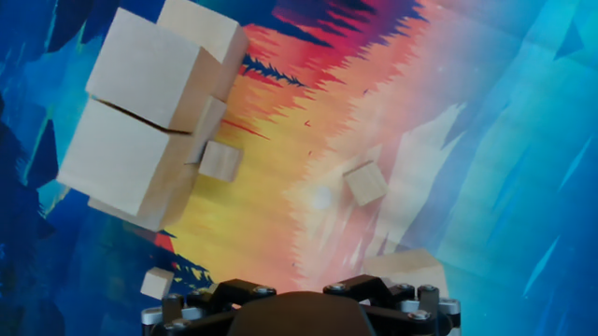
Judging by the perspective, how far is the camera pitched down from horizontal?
~86°
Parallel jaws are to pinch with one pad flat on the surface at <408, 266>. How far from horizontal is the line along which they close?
~1°
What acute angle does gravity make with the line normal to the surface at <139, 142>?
~1°
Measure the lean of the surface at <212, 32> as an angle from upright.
~89°
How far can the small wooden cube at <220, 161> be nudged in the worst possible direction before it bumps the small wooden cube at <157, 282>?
~102 mm
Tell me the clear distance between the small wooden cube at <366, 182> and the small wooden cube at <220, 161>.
~93 mm
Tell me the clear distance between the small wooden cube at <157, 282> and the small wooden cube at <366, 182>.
~185 mm
